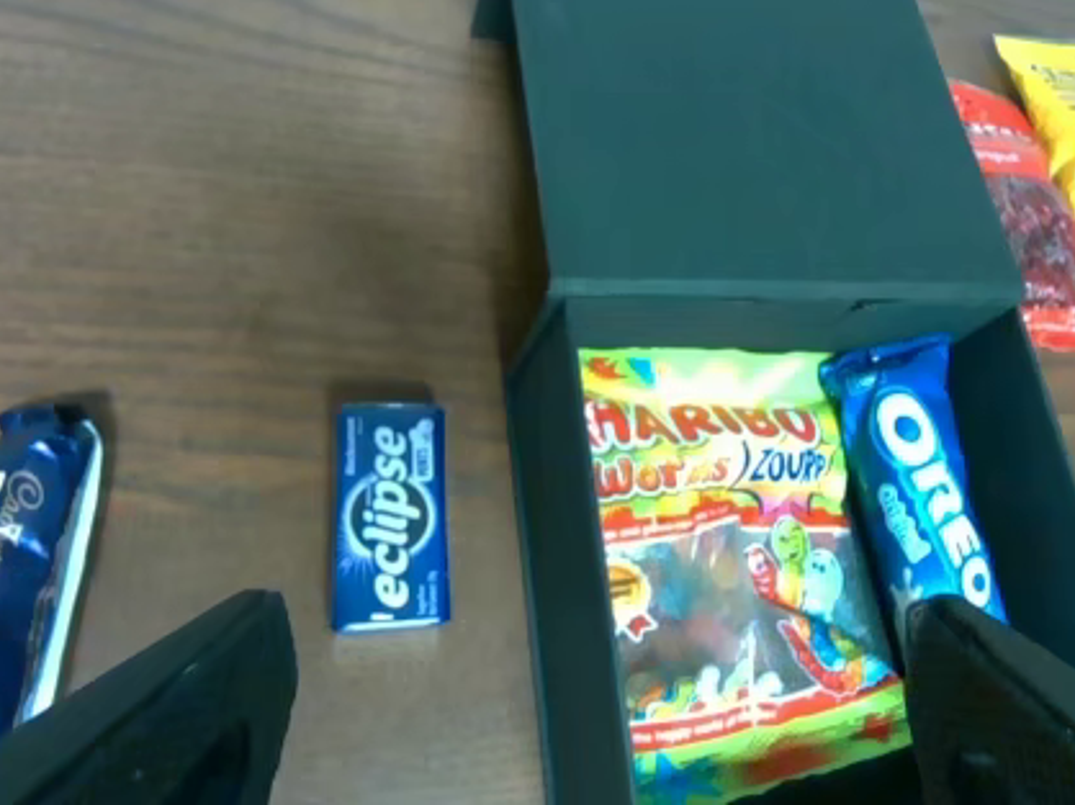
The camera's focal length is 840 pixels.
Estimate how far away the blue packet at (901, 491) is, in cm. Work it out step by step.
Physical size ≈ 4.1 cm
Endpoints: (862, 500), (965, 478)
Size in pixels = √((965 - 862)² + (500 - 478)²) = 105 px
Depth = focal length · physical size / size in pixels = 840 · 4.1 / 105 = 32.8 cm
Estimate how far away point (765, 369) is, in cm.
34.4
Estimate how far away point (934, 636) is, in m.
0.088
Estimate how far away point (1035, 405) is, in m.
0.330
